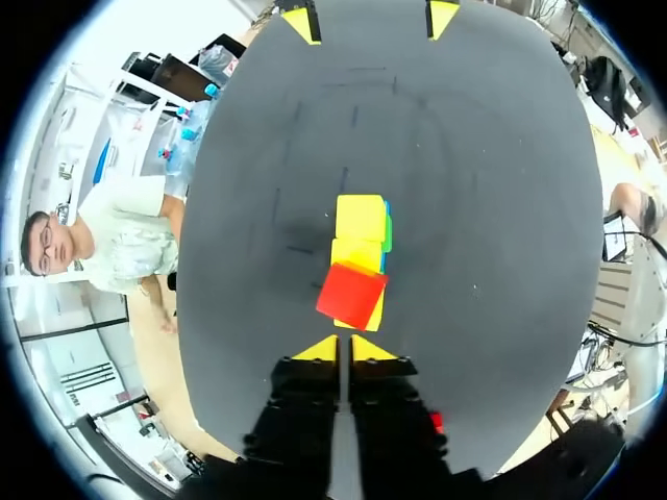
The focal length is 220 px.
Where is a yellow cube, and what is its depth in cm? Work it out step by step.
Position in the image: (360, 213)
Edges: (337, 216), (385, 219)
Size in the image = sqrt((385 - 337)**2 + (219 - 216)**2) = 48 px
Actual size ~ 3.2 cm
Depth = focal length * actual size / size in the image = 220 * 3.2 / 48 = 14.7 cm
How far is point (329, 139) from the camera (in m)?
0.24
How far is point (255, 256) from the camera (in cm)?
27.2
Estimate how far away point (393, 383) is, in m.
0.07
